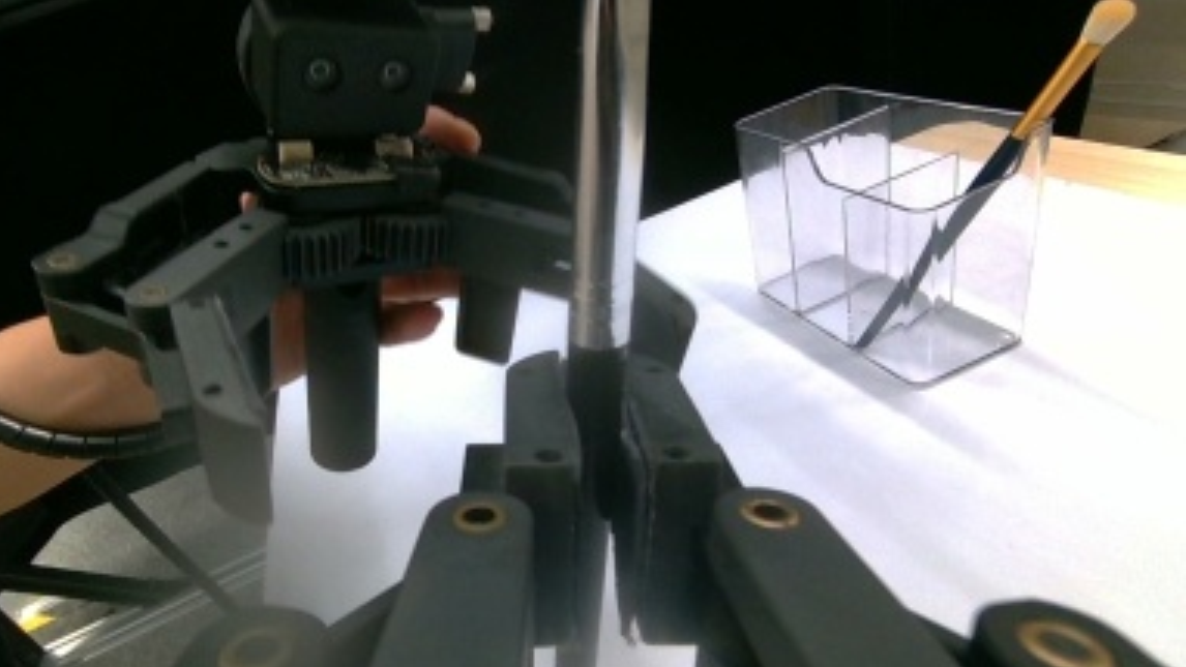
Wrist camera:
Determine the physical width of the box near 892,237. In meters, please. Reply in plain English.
Roughly 0.128 meters.

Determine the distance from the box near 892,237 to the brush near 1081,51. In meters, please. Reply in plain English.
Around 0.083 meters, point to point.

